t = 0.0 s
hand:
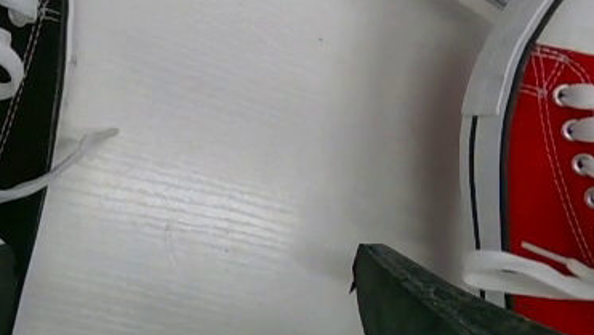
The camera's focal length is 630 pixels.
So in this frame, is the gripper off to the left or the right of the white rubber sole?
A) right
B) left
B

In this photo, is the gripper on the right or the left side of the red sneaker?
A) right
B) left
B

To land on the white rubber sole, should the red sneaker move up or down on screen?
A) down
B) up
B

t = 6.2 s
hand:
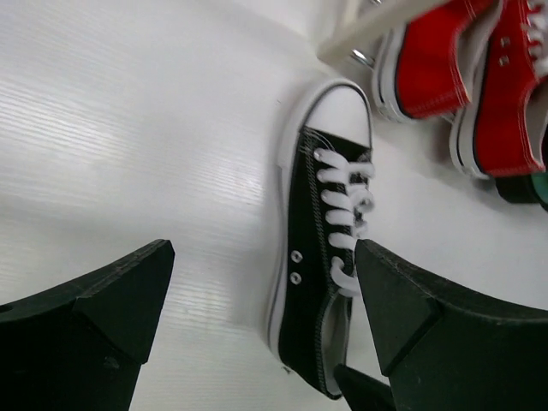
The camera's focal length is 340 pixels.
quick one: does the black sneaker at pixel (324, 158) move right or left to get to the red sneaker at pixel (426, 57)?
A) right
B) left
A

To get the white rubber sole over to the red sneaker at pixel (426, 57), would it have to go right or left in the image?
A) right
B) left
A

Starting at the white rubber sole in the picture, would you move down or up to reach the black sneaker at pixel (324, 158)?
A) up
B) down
B

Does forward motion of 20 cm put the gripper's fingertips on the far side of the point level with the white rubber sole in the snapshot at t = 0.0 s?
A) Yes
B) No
A

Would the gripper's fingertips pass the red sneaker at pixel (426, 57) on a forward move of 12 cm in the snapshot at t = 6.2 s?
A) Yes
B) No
B

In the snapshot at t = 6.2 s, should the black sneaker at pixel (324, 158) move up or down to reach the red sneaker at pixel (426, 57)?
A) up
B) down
A

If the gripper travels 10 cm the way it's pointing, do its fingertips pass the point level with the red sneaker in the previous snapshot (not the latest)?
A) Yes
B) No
A

